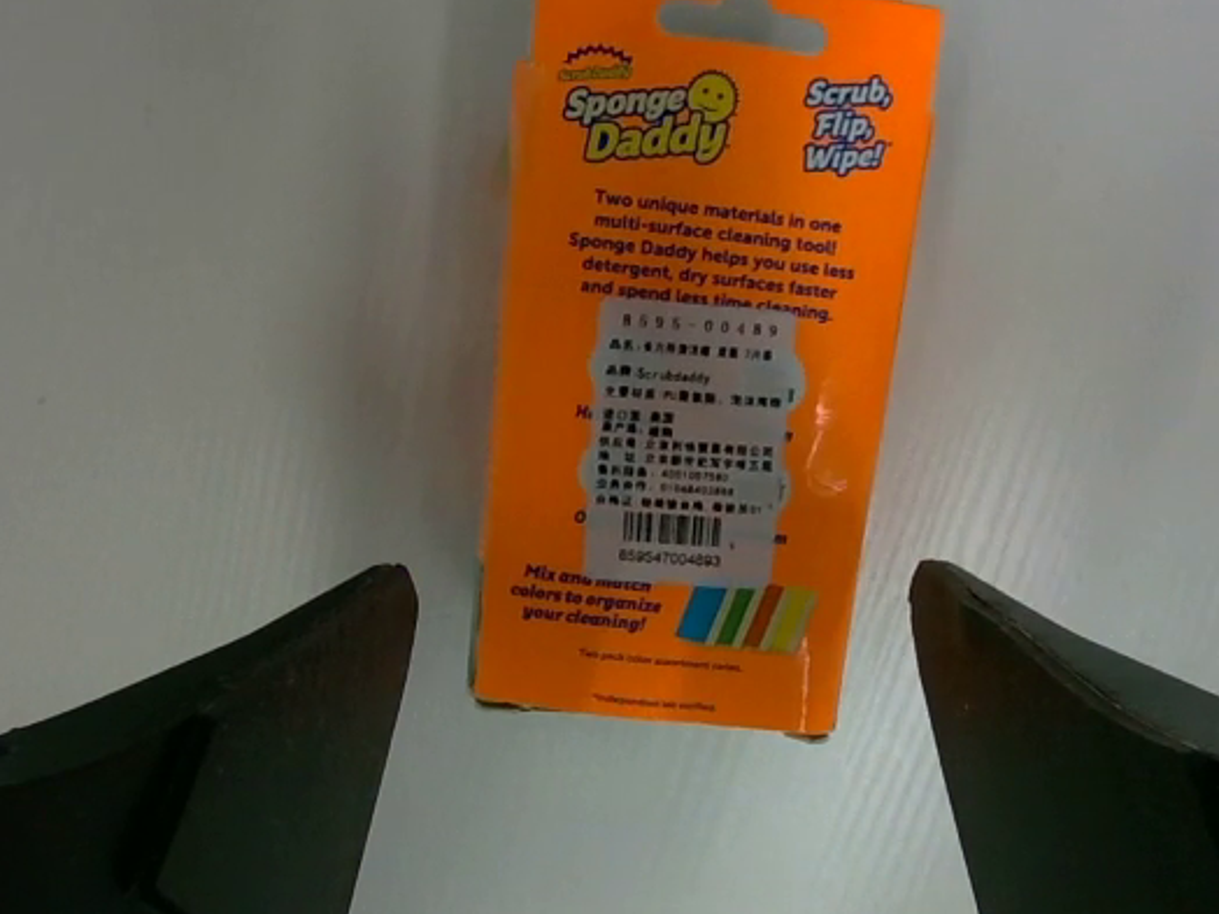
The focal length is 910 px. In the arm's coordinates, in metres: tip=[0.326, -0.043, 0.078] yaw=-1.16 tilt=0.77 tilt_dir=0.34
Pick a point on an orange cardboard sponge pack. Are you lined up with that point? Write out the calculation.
Orange cardboard sponge pack: at (717, 191)
Going straight down, the gripper lands at: (656, 573)
Gap right in the picture ~ 0.010 m
Gap up in the picture ~ 0.065 m
Picture right, in the arm's axes = (cos(yaw), sin(yaw)) = (cos(-1.16), sin(-1.16)) = (0.399, -0.917)
Picture up, in the arm's axes = (-sin(yaw), cos(yaw)) = (0.917, 0.399)
Move = gap right * picture right + gap up * picture up = 0.010 * (0.399, -0.917) + 0.065 * (0.917, 0.399) = (0.064, 0.017) m
Goal = tip + move = (0.326, -0.043) + (0.064, 0.017) = (0.390, -0.026) m
Distance to move = sqrt(0.064**2 + 0.017**2) = 0.066 m
Lined up (within 0.02 m)? 0.066 >= 0.02, so no
